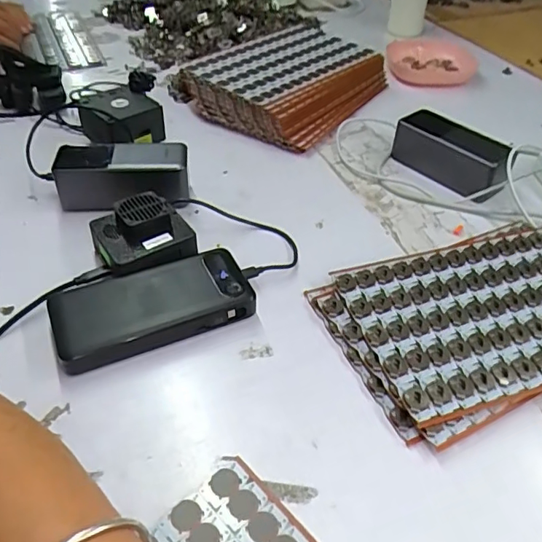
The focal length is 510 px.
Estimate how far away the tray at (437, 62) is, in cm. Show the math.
Edges: (386, 62), (476, 62)
Real size ≈ 16.2 cm
Size in pixels = 476 − 386 = 90 px
Distance = focal length × real size ÷ size in pixels = 510 × 16.2 ÷ 90 = 91.8 cm
